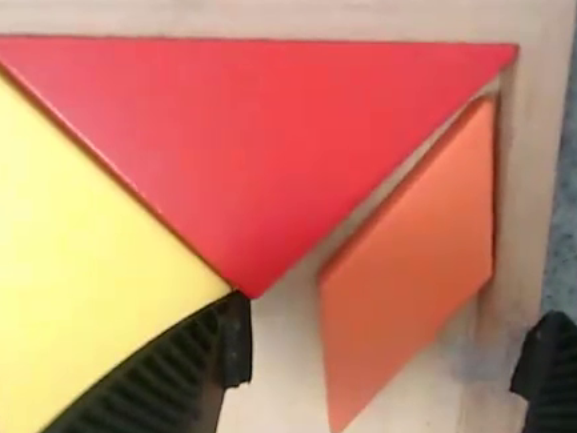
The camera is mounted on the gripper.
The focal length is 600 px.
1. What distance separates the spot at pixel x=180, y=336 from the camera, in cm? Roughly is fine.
11
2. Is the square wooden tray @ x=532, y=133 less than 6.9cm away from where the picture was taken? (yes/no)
no
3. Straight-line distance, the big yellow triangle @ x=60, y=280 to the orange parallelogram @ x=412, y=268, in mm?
74
